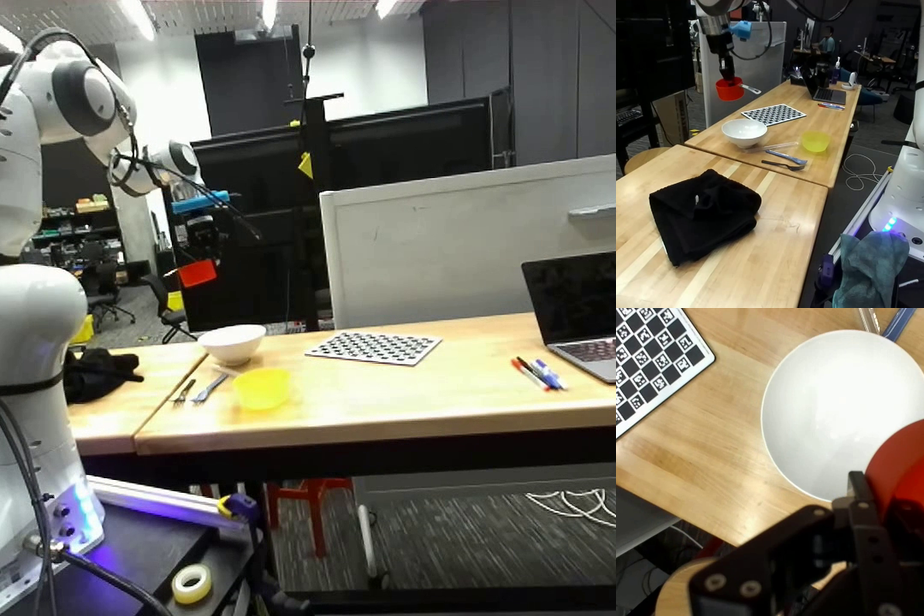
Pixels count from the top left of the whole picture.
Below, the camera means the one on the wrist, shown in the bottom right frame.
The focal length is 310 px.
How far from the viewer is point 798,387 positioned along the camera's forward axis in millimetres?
349

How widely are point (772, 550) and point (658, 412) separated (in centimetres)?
38.5

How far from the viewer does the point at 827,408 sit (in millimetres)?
376

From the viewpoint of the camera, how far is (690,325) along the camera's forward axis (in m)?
0.410

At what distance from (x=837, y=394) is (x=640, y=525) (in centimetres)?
49.9

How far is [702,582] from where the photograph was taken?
0.088m

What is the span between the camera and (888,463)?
0.464ft

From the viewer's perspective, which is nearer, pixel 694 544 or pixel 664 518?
pixel 664 518

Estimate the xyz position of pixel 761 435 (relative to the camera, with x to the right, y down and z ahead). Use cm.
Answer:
(-1.1, -3.5, 41.3)

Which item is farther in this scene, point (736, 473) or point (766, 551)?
point (736, 473)

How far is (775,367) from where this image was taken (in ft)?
1.304

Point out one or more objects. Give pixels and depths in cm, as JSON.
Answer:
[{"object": "checkered board", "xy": [624, 372], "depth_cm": 44.0}]

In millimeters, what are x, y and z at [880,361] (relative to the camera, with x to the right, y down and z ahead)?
(118, -107, 322)

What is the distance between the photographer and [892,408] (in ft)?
1.135

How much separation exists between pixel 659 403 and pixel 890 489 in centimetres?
37.2

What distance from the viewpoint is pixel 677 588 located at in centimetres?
81.9

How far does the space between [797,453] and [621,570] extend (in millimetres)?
1305
